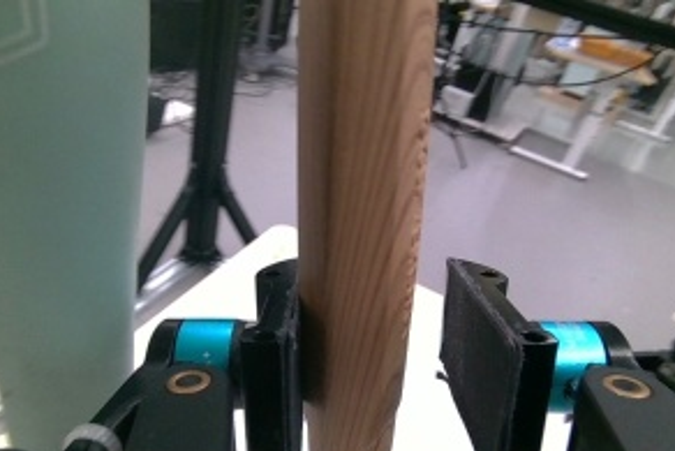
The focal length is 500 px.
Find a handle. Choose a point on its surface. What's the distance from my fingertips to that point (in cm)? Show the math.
Where the fingertips would meet: pixel (371, 309), depth ≈ 11.4 cm
Handle: pixel (366, 40), depth ≈ 6.9 cm
Forward = object depth - fingertip depth = 6.9 - 11.4 = -4.5 cm
Right of the fingertips ≈ -0.4 cm
Down from the fingertips ≈ -4.0 cm
Total distance = sqrt(forward^2 + right^2 + down^2) = sqrt((-4.5)^2 + (-0.4)^2 + (-4.0)^2) = 6.0 cm
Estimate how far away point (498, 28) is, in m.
3.379
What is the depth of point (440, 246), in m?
2.116
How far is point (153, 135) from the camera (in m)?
2.301
